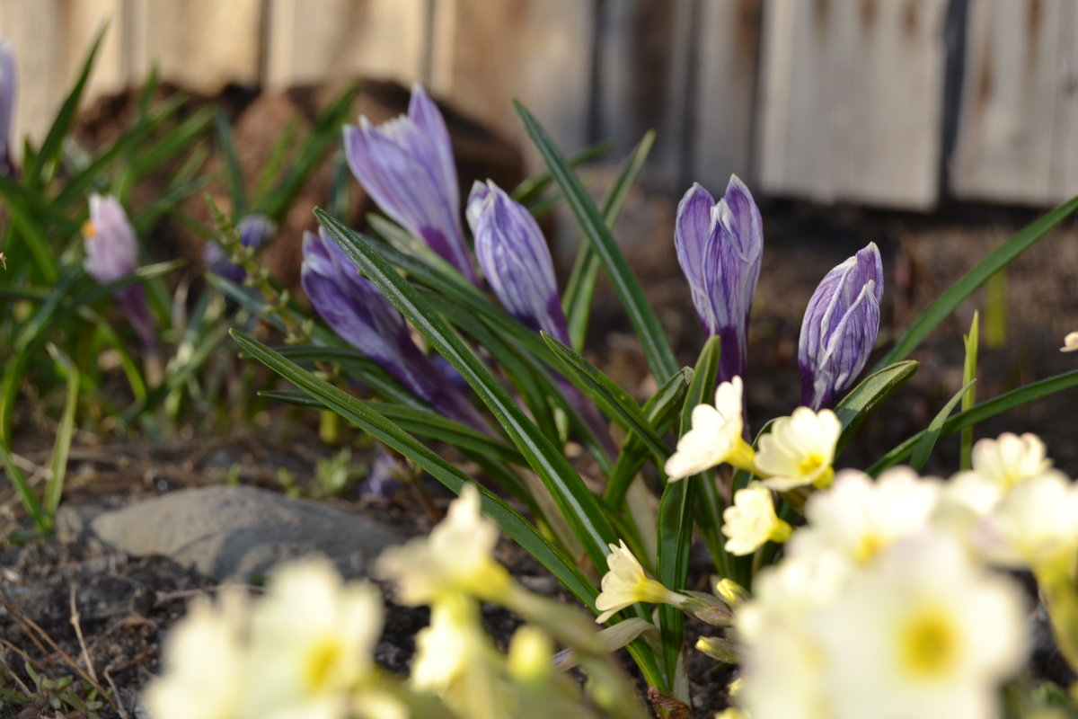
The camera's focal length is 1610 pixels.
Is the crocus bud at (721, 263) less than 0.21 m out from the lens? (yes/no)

no

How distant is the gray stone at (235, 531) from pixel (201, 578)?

0.019 m or so.

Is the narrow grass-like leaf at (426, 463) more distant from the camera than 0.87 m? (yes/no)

no

